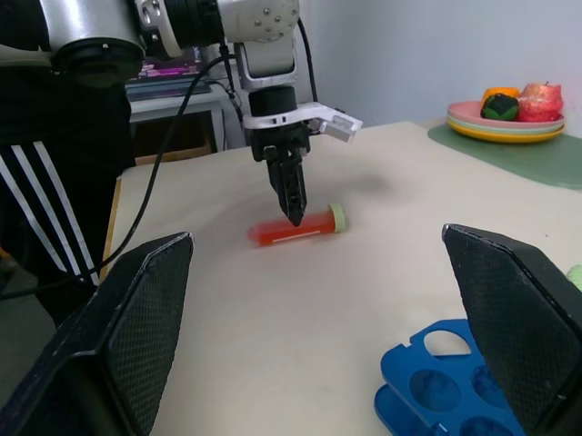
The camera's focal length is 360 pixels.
Q: So how far away from us is the surface at (184, 234) in this picture?
A: ~9.4 centimeters
Q: Not the pixel distance, the real one: how far is the surface at (146, 18) from the surface at (162, 26)?
A: ~1.3 centimeters
Q: Please verify whether the lens is less than 25 centimeters from the surface at (501, 135). Write 1 for yes and 0 for no.
A: 0
